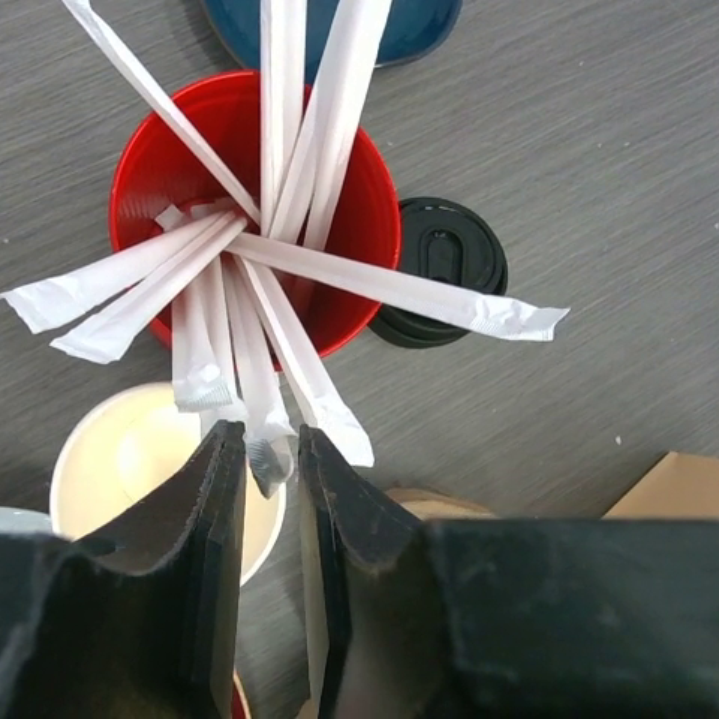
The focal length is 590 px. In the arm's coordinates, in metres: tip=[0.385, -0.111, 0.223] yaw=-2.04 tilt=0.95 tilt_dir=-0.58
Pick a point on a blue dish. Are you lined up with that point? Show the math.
Blue dish: pixel (420, 23)
Going straight down, the gripper lands at: (261, 431)
Offset right in the image ≈ 0.121 m
Offset up in the image ≈ 0.242 m
Image right, in the arm's axes = (cos(yaw), sin(yaw)) = (cos(-2.04), sin(-2.04)) = (-0.452, -0.892)
Image up, in the arm's axes = (-sin(yaw), cos(yaw)) = (0.892, -0.452)
Move = offset right × image right + offset up × image up = 0.121 × (-0.452, -0.892) + 0.242 × (0.892, -0.452) = (0.161, -0.217) m
Goal = tip + move = (0.385, -0.111) + (0.161, -0.217) = (0.546, -0.328) m
Distance to move = √(0.161² + (-0.217)²) = 0.270 m
Lined up (within 0.02 m)? 0.270 ≥ 0.02, so no
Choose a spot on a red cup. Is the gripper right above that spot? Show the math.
Red cup: pixel (159, 176)
Going straight down, the gripper lands at: (261, 431)
Offset right in the image ≈ -0.032 m
Offset up in the image ≈ 0.099 m
Image right, in the arm's axes = (cos(yaw), sin(yaw)) = (cos(-2.04), sin(-2.04)) = (-0.452, -0.892)
Image up, in the arm's axes = (-sin(yaw), cos(yaw)) = (0.892, -0.452)
Move = offset right × image right + offset up × image up = -0.032 × (-0.452, -0.892) + 0.099 × (0.892, -0.452) = (0.103, -0.016) m
Goal = tip + move = (0.385, -0.111) + (0.103, -0.016) = (0.488, -0.127) m
Distance to move = √(0.103² + (-0.016)²) = 0.104 m
Lined up (within 0.02 m)? 0.104 ≥ 0.02, so no
